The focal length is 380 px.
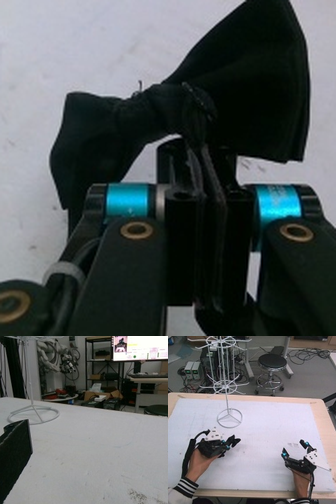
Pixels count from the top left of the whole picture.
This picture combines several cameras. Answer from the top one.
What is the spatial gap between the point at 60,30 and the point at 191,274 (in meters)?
0.210

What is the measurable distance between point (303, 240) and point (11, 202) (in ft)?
0.489

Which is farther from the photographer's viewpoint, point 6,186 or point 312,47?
point 312,47

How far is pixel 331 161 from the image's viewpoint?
0.197 m

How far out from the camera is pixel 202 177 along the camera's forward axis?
89 mm

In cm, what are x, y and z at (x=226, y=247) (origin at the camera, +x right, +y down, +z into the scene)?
(1.2, 1.7, 8.1)

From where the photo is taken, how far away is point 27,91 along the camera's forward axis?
21.6cm

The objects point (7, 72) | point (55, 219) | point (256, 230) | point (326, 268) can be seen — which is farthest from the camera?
point (7, 72)

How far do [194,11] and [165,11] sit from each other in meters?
0.020

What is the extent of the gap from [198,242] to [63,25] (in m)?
0.211

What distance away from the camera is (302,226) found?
0.247 ft

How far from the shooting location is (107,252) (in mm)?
66

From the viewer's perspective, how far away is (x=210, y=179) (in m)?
0.087

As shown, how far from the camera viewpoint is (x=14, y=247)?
0.170 metres

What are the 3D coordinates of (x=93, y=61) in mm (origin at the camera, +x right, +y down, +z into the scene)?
(-46, -65, 229)

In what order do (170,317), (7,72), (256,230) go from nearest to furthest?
1. (256,230)
2. (170,317)
3. (7,72)

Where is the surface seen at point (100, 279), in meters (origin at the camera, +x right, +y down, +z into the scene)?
(-0.011, 0.017, 0.060)

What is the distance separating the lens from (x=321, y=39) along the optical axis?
0.244 meters

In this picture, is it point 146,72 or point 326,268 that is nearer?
point 326,268

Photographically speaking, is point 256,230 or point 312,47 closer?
point 256,230

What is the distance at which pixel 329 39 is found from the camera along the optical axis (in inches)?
9.60

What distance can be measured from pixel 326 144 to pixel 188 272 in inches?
5.80
